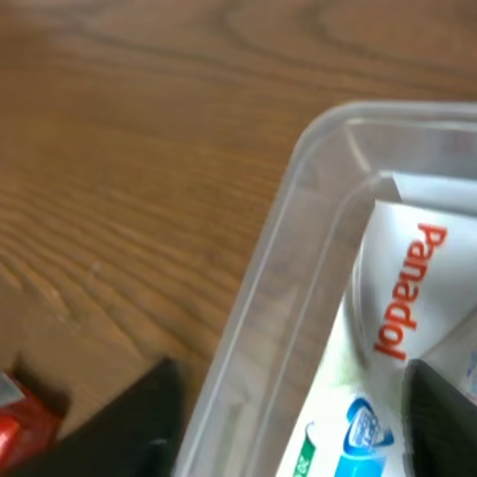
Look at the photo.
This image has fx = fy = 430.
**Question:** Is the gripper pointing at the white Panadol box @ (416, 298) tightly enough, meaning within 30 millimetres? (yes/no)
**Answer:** No

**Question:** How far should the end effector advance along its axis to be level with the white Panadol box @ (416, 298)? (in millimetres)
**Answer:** 48

